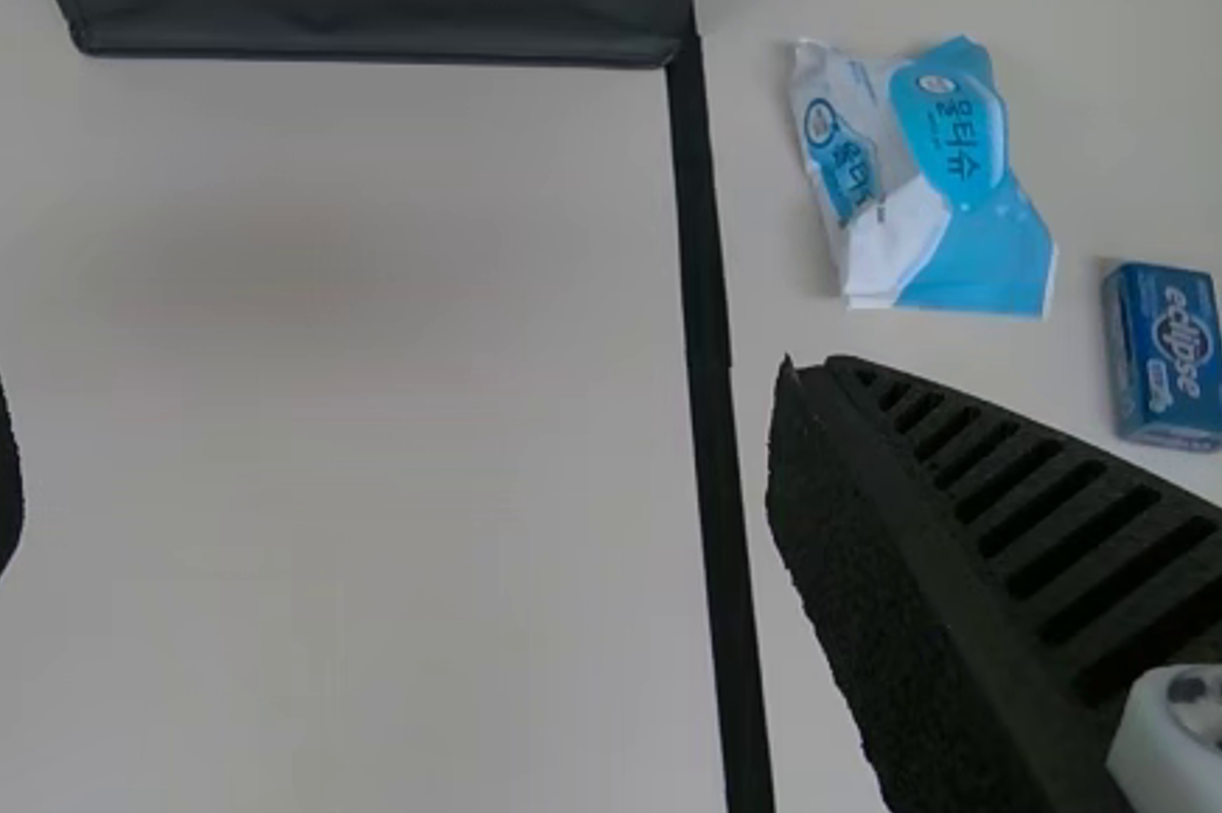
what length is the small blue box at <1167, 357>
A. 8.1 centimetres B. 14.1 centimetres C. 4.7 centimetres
A
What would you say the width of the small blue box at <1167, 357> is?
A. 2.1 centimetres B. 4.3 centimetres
B
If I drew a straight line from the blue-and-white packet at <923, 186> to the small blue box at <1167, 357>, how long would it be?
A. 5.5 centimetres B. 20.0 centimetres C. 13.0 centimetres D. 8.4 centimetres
C
